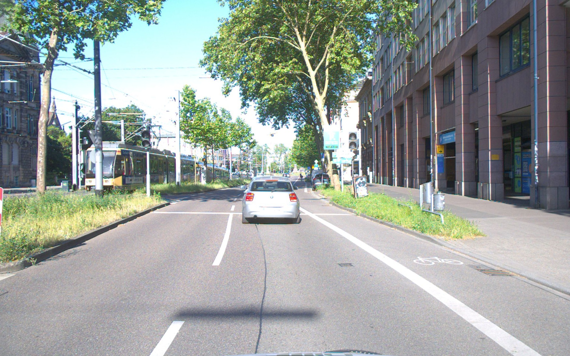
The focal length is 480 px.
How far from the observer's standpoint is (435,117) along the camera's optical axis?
104 ft

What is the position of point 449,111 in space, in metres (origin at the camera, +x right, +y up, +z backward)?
(9.94, 3.74, -29.76)

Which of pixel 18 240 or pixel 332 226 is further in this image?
pixel 332 226

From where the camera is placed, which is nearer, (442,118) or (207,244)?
(207,244)

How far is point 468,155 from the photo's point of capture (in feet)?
83.8

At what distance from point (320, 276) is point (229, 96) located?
25251mm

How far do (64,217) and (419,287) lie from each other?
396 inches

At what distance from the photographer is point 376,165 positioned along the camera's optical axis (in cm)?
6102

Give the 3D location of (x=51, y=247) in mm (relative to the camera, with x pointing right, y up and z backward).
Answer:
(-4447, -1293, -8944)

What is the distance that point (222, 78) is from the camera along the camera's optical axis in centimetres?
3147

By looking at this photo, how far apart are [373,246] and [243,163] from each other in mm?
66228

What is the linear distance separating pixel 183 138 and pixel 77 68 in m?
22.3

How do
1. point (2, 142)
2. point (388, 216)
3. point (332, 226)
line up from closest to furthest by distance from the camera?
point (332, 226) < point (388, 216) < point (2, 142)

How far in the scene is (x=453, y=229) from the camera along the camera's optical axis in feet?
37.4

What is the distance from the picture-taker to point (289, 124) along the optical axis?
6896cm

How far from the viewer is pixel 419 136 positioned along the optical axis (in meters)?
37.3

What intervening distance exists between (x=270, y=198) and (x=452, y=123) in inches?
734

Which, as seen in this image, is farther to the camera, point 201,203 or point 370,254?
point 201,203

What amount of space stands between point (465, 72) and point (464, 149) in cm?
391

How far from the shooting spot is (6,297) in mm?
5917

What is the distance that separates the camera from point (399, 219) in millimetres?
14023

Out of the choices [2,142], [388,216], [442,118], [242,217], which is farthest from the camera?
[2,142]

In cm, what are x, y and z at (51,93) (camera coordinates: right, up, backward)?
(-737, 242, -1483)
